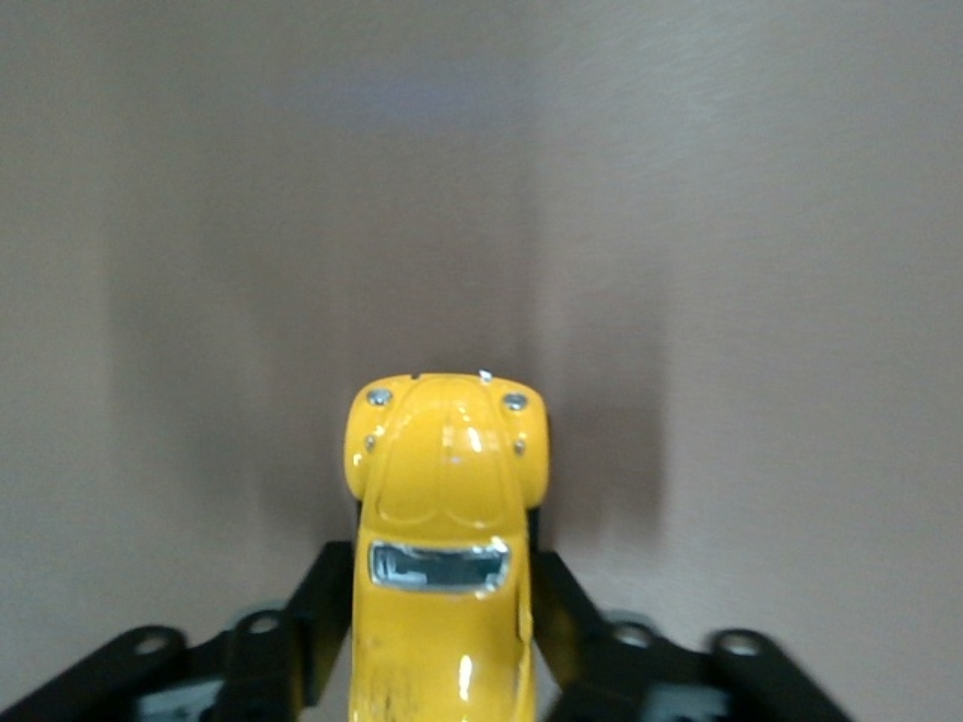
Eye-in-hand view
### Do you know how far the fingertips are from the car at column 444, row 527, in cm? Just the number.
4.8

